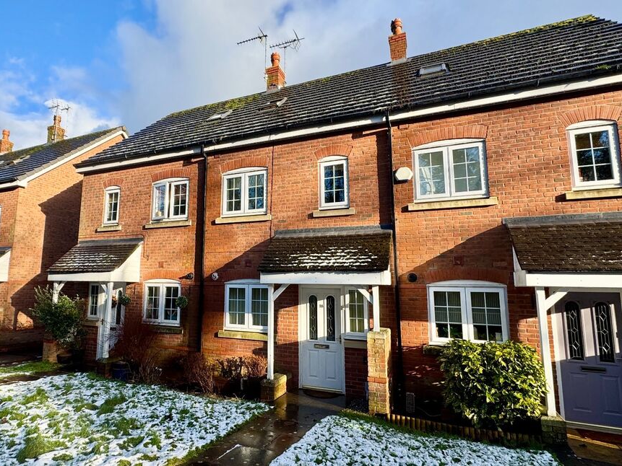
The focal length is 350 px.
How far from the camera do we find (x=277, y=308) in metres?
8.85

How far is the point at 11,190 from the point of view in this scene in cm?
1473

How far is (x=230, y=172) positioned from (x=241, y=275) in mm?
3068

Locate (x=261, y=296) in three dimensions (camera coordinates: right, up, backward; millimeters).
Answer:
(-1340, -1684, -9188)

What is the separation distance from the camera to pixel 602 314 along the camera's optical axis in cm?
658

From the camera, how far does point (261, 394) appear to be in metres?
7.60

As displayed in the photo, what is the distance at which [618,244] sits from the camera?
6016mm

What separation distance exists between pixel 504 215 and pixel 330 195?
3947mm

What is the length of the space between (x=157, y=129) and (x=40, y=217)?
7.24m

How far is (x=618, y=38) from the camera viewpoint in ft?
26.7

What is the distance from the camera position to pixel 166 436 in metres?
5.73

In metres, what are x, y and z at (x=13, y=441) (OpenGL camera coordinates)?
(-4.85, -3.39, -5.50)

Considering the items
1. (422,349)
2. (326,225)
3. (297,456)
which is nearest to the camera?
(297,456)

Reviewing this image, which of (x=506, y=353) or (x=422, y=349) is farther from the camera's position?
(x=422, y=349)

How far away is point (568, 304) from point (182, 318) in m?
9.27

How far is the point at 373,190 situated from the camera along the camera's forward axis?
332 inches

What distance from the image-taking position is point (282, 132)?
9.44m

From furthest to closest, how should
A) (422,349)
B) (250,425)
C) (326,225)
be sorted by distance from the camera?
(326,225) > (422,349) > (250,425)

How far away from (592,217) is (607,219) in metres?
0.22

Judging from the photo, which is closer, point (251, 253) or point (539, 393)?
point (539, 393)

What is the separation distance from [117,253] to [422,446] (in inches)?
381

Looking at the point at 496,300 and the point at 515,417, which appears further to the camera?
the point at 496,300

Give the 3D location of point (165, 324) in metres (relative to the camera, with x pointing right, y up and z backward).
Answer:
(-4.30, -2.70, -10.11)
